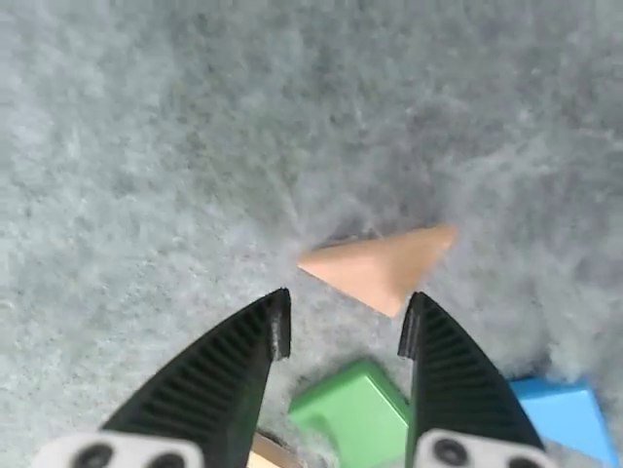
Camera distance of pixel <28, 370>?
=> Somewhere near 19.0 cm.
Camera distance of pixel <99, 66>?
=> Somewhere near 13.0 cm.
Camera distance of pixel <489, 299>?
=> Somewhere near 13.3 cm.
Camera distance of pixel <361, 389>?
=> Somewhere near 14.8 cm.
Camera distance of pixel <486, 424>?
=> Somewhere near 8.1 cm.
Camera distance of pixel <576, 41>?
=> Somewhere near 10.3 cm.
